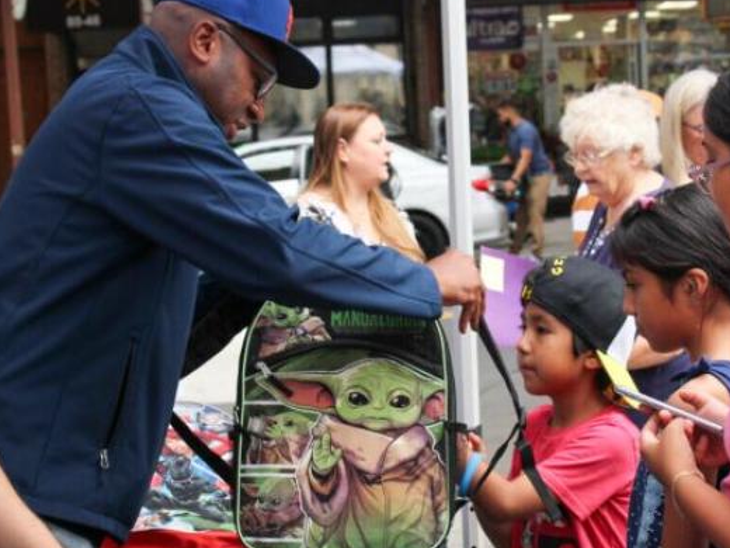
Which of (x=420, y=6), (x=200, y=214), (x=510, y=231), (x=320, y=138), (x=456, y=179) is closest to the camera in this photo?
(x=200, y=214)

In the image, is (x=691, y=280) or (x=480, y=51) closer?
(x=691, y=280)

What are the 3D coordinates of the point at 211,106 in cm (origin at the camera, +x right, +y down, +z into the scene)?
(-31, -34, 329)

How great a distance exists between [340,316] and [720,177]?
0.97 metres

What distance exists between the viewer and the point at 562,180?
77.2 ft

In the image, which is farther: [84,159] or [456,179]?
[456,179]

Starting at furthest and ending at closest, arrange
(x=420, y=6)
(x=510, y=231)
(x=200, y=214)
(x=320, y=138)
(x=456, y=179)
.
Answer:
(x=420, y=6) > (x=510, y=231) > (x=320, y=138) > (x=456, y=179) > (x=200, y=214)

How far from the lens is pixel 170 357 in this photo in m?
3.13

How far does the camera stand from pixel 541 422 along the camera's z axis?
395 cm

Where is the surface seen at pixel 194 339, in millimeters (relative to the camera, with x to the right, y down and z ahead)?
(-380, 146, 3609)

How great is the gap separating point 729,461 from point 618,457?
2.95 ft

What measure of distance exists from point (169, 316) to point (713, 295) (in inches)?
42.8

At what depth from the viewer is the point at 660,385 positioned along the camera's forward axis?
4.34m

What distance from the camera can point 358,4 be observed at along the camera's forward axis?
23.9 m

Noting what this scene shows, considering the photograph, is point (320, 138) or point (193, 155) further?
point (320, 138)

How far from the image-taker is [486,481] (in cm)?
344

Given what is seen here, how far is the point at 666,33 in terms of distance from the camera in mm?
24370

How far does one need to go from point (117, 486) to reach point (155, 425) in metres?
0.14

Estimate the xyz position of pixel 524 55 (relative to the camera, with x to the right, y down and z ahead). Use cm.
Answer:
(239, -327, 2413)

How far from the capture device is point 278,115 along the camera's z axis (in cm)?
2345

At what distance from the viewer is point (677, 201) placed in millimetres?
3434

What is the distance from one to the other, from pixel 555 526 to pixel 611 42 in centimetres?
2146

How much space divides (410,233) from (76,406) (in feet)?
14.7
